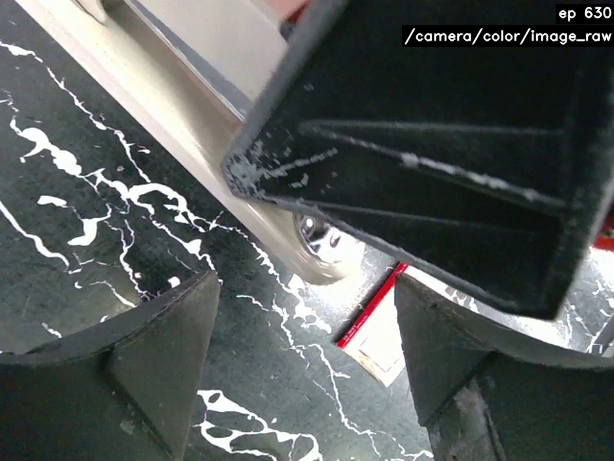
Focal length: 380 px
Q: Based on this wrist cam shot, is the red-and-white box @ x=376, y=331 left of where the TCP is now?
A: Nope
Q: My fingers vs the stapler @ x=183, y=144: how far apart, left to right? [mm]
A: left by 31
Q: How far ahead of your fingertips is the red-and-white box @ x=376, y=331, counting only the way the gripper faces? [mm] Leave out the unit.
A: 16
